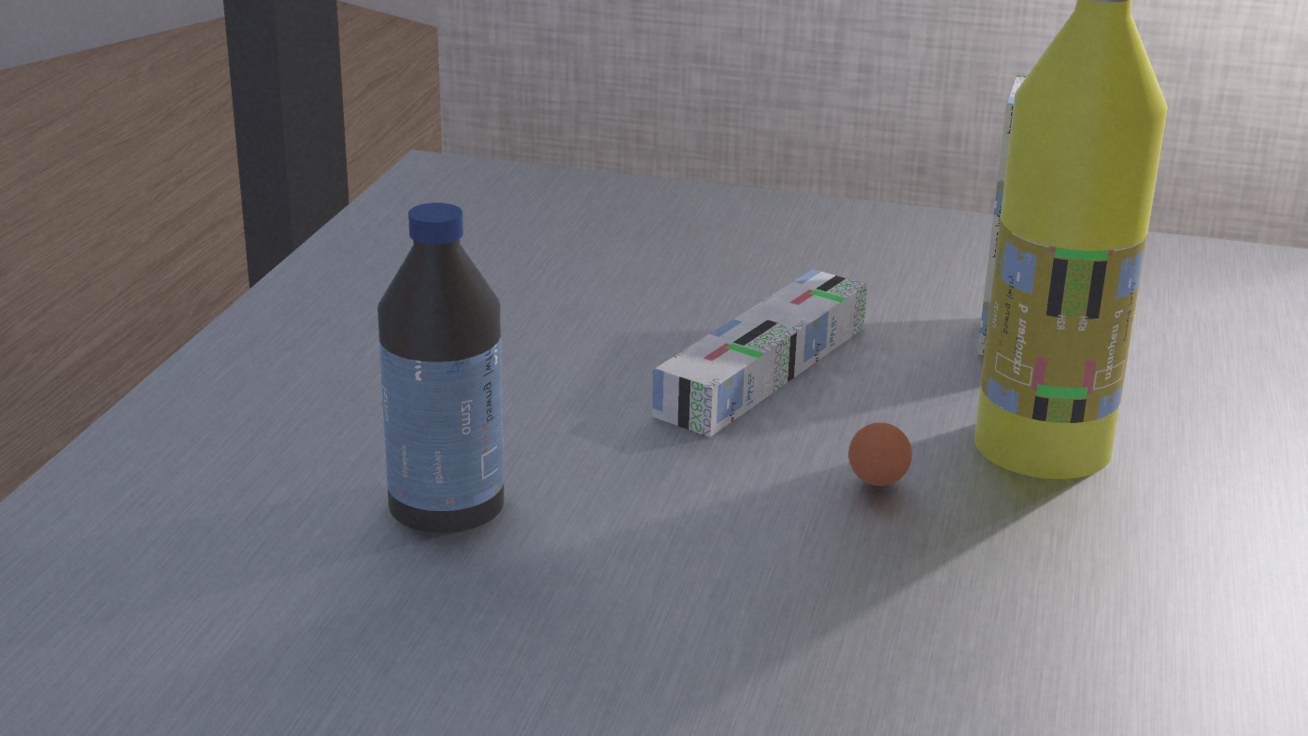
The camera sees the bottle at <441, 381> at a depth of 97.1 centimetres.
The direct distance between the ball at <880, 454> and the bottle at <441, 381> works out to 27.3 centimetres.
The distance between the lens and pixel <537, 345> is 124.3 centimetres.
